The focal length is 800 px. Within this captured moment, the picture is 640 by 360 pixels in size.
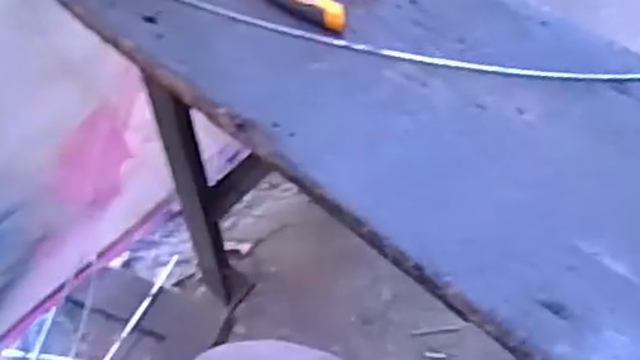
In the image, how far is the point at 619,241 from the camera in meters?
0.509

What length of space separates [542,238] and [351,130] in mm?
158

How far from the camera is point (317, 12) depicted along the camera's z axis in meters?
0.624

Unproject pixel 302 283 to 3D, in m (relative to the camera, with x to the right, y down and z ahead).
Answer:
(-0.018, 0.121, 0.963)

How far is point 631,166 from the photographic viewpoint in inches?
21.16

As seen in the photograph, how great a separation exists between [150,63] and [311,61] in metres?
0.132

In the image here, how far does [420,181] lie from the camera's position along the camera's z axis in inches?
21.88

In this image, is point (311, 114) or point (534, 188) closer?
point (534, 188)

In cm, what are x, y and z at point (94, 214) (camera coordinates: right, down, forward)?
(-25.9, 3.7, 96.3)

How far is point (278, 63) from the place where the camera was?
62.2 cm

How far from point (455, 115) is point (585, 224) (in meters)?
0.124

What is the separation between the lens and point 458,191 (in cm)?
54.8

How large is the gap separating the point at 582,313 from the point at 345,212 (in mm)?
169

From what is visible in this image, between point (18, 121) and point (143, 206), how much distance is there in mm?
222

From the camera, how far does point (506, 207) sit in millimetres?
535

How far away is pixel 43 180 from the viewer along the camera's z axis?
88.5cm

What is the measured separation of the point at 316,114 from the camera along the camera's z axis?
0.593 meters

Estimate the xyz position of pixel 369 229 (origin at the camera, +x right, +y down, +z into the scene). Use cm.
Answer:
(3.5, 3.3, 54.4)

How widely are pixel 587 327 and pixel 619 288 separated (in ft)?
0.108
